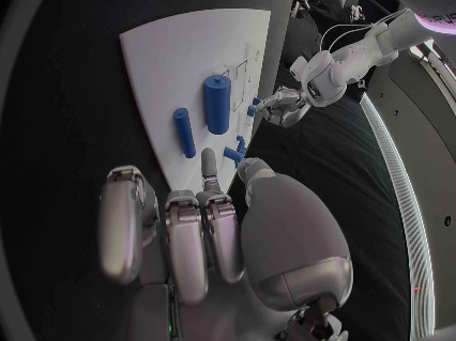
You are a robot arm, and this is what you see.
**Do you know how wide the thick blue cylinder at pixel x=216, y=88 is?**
0.03 meters

